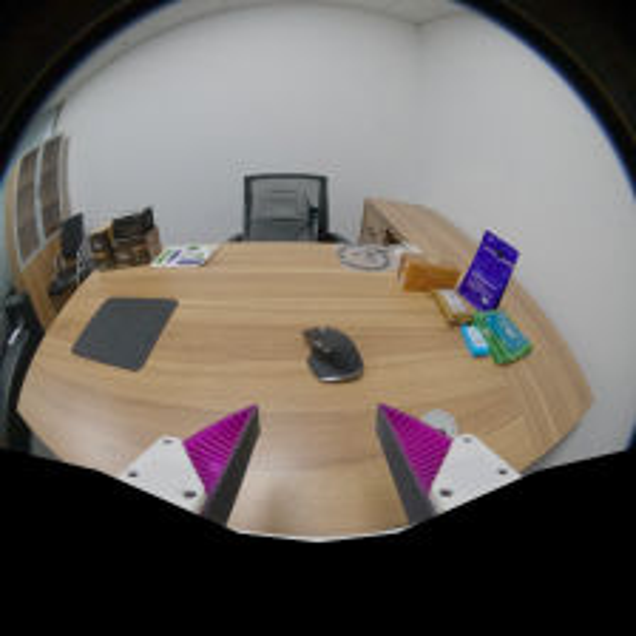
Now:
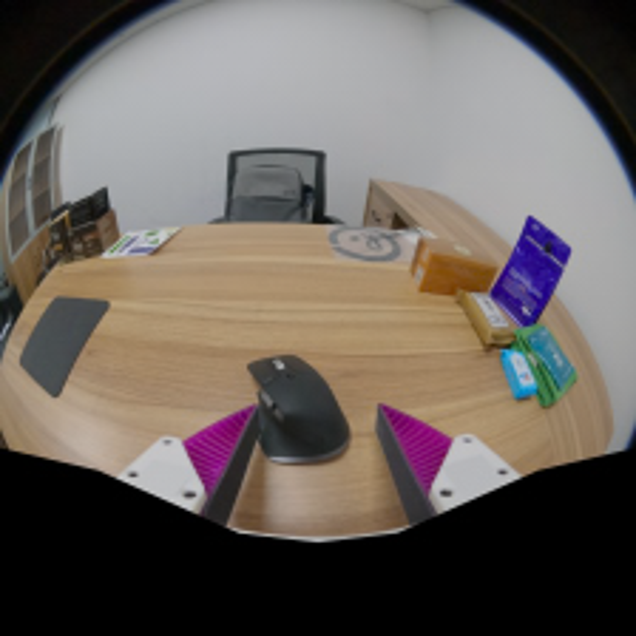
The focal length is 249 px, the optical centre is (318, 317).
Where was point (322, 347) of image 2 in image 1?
[342, 323]
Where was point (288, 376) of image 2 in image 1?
[329, 333]
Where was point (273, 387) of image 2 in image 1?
[323, 337]
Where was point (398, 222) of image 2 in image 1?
[389, 238]
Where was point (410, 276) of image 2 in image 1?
[396, 280]
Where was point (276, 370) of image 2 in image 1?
[320, 332]
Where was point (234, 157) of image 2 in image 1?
[248, 181]
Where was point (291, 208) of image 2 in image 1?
[300, 227]
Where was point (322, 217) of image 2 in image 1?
[325, 233]
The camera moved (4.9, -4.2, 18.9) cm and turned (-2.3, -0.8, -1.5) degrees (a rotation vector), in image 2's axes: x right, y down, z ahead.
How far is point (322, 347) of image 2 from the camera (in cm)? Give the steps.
In image 1: (342, 323)
Lens distortion: small
Without the rotation = (342, 323) rotated by (2.3, 0.8, 1.5) degrees = (345, 314)
Parallax in y = 314 - 347 = -33 px
Pixels from centre = 314 - 317 = -3 px
Depth = (focal length * move down - pixels from centre * move ahead) / parallax = (249 * (-4.2) - (-3) * 18.9) / (-33) = (-1045.8 - (-56.7)) / (-33) = -989.1 / (-33) = 30.0 cm
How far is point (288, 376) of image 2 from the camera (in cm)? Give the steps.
In image 1: (329, 333)
Lens distortion: small
Without the rotation = (329, 333) rotated by (2.3, 0.8, 1.5) degrees = (332, 323)
Parallax in y = 323 - 376 = -53 px
Pixels from centre = 323 - 317 = 6 px
Depth = (focal length * move down - pixels from centre * move ahead) / parallax = (249 * (-4.2) - 6 * 18.9) / (-53) = (-1045.8 - 113.4) / (-53) = -1159.2 / (-53) = 21.9 cm
